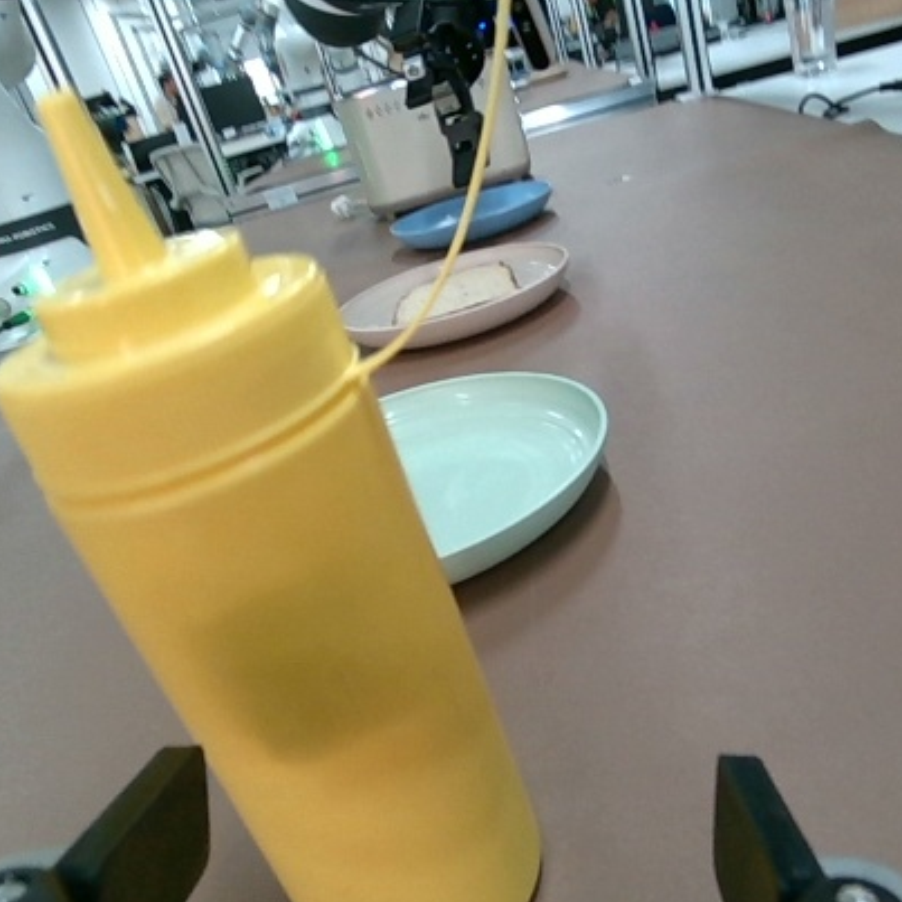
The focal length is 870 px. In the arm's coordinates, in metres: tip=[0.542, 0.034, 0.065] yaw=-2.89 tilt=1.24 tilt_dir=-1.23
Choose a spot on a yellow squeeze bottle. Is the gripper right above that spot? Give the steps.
Yellow squeeze bottle: pixel (191, 408)
Where the gripper would land: below the picture
Offset right in the picture ~ -0.021 m
Offset up in the picture ~ 0.005 m
Picture right, in the arm's axes = (cos(yaw), sin(yaw)) = (cos(-2.89), sin(-2.89)) = (-0.969, -0.249)
Picture up, in the arm's axes = (-sin(yaw), cos(yaw)) = (0.249, -0.969)
Move = offset right * picture right + offset up * picture up = -0.021 * (-0.969, -0.249) + 0.005 * (0.249, -0.969) = (0.022, 0.000) m
New position = tip + move = (0.542, 0.034) + (0.022, 0.000) = (0.564, 0.034) m
Length of the move = sqrt(0.022**2 + 0.000**2) = 0.022 m
Lined up (within 0.02 m)? 0.022 >= 0.02, so no
